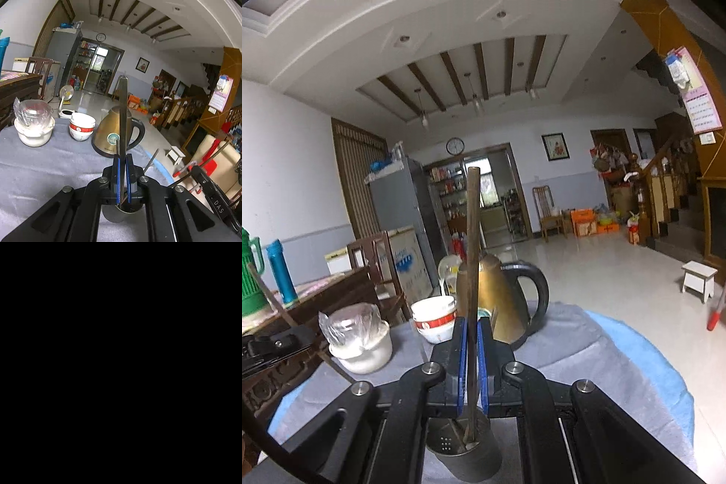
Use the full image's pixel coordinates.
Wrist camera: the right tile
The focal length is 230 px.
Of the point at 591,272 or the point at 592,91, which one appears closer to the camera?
the point at 591,272

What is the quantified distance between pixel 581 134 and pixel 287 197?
16.712 ft

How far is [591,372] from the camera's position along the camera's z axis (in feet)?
1.090

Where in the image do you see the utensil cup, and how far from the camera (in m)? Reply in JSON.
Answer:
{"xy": [466, 454], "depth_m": 0.155}

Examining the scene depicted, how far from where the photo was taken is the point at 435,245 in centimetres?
318.0

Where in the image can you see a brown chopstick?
[474, 242]

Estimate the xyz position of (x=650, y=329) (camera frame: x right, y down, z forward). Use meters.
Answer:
(1.082, 0.523, 1.099)

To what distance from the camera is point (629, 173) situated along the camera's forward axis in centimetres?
239.2

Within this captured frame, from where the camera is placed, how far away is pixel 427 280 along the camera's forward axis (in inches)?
107.03

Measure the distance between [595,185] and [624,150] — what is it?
4.092ft

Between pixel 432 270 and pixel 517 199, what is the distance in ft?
8.926

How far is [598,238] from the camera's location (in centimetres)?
352.6

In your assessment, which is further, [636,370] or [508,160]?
[508,160]

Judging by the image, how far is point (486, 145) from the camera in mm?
4408

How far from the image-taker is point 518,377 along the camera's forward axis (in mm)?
71

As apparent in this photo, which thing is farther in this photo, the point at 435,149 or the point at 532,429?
the point at 435,149

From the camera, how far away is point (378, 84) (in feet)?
7.027

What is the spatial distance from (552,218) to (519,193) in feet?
2.782

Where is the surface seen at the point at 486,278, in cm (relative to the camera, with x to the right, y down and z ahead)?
(0.6, 7.3, 45.5)
